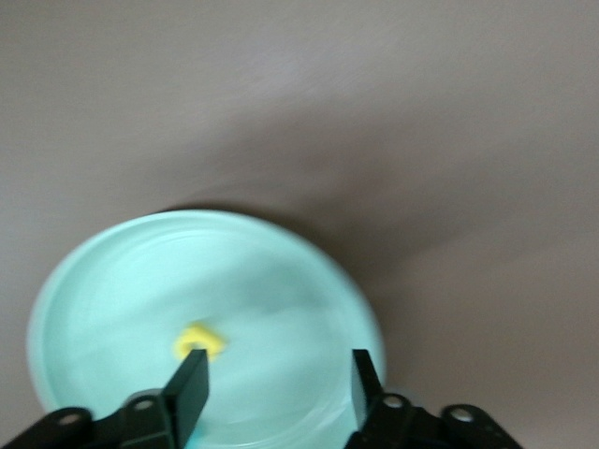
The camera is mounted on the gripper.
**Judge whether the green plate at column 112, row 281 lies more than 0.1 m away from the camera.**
yes

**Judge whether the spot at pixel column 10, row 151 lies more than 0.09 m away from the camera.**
yes

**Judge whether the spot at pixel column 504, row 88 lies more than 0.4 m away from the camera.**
no

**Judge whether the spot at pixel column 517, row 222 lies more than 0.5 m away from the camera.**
no

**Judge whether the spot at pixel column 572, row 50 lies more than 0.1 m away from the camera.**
yes

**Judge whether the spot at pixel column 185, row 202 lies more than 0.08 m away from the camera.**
yes

